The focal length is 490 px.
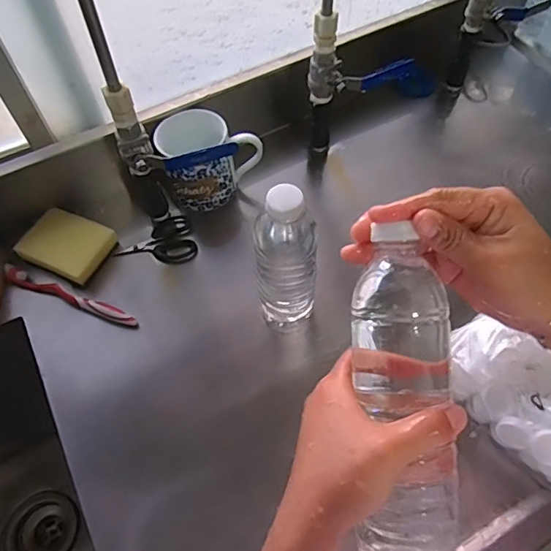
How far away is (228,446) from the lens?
0.531m

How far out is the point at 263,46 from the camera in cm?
73.3

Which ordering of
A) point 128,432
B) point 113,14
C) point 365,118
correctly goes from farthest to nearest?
point 365,118
point 113,14
point 128,432

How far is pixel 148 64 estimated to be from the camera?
2.191 feet

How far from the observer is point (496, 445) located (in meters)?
0.501

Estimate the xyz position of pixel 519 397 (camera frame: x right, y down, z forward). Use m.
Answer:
(0.239, 0.119, 0.481)

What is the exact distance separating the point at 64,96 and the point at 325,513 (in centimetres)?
62.6

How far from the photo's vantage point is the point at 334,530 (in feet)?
0.873

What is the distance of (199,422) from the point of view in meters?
0.536

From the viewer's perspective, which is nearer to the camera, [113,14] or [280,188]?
[280,188]

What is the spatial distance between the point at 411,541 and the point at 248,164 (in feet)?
1.551

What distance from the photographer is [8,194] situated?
24.73 inches

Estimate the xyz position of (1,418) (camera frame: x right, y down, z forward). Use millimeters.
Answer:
(-493, 257, 886)

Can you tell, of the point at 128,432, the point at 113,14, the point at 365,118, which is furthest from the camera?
the point at 365,118

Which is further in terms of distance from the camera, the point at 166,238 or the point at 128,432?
the point at 166,238

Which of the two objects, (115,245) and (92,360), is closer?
(92,360)

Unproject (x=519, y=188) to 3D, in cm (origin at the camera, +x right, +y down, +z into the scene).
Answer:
(33.8, -12.0, 68.0)

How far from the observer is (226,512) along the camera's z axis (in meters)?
0.502

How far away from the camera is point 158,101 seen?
2.331ft

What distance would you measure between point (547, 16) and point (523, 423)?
682 millimetres

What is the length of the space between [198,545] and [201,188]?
40.2 centimetres

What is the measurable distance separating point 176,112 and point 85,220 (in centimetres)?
17.8

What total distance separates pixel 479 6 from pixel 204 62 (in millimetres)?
382
